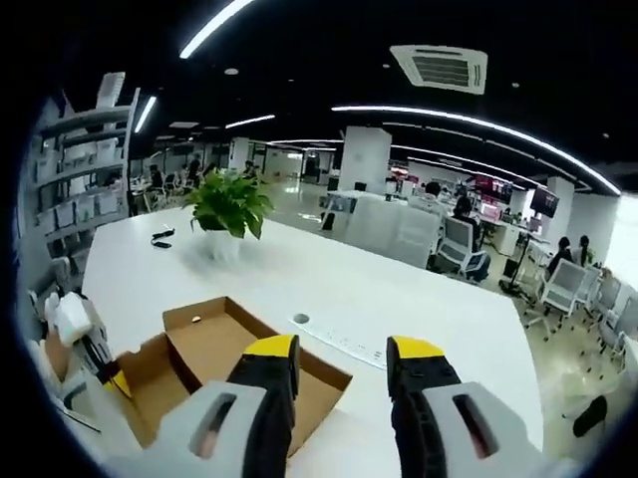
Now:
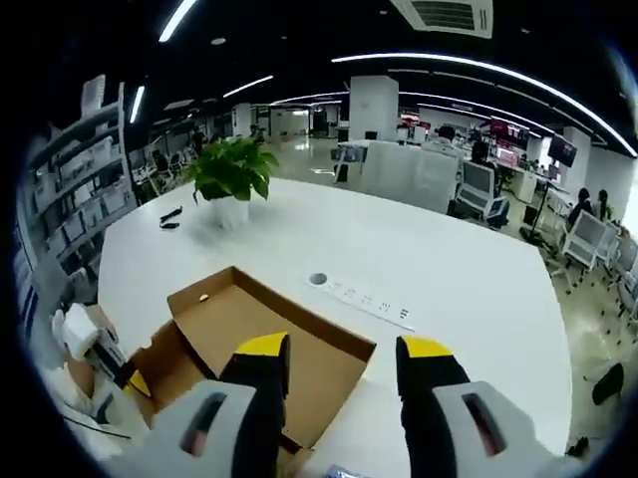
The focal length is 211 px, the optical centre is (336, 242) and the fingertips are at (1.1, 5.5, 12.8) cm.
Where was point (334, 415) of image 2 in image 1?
[309, 436]
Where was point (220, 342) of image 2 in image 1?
[211, 360]
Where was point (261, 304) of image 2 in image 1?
[249, 333]
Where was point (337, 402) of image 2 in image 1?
[315, 422]
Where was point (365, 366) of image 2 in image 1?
[341, 395]
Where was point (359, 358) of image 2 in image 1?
[336, 388]
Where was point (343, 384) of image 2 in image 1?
[322, 407]
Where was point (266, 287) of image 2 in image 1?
[256, 318]
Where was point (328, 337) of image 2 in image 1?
[308, 367]
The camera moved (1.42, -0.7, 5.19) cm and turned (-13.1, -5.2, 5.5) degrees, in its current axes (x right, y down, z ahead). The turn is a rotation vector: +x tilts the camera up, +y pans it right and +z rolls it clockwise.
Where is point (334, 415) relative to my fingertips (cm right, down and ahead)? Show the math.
Same point in image 1: (309, 436)
Lens distortion: too large to triangulate
Depth ~ 18.4 cm
Right of the camera ~ -0.2 cm
Down from the camera ~ 20.3 cm
From the fingertips = (right, down, depth) - fingertips = (-0.2, 20.3, 18.4) - (1.1, 5.5, 12.8) = (-1.3, 14.8, 5.6) cm
Would closing now pinch that exact spot? no
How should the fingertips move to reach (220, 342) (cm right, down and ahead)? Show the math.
Same point in image 1: (211, 360)
Lens distortion: too large to triangulate
Depth ~ 25.0 cm
Right of the camera ~ -17.0 cm
Down from the camera ~ 14.7 cm
From the fingertips = (right, down, depth) - fingertips = (-17.0, 14.7, 25.0) - (1.1, 5.5, 12.8) = (-18.1, 9.2, 12.2) cm
Would closing now pinch that exact spot? no
